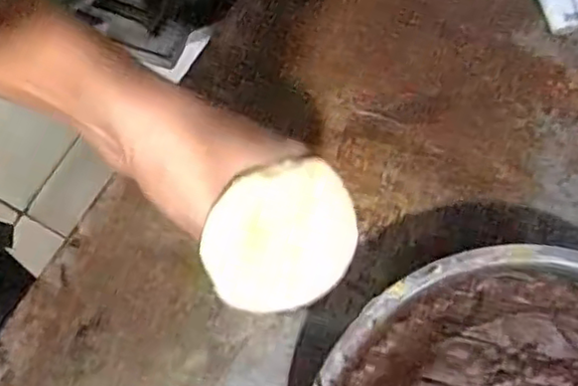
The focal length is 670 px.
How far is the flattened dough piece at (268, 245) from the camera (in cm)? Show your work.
Edge pixels: (199, 238), (358, 237)
Physical size ~ 7.8 cm
Size in pixels = sqrt((358 - 199)**2 + (238 - 237)**2) = 159 px
Depth = focal length * physical size / size in pixels = 670 * 7.8 / 159 = 32.9 cm
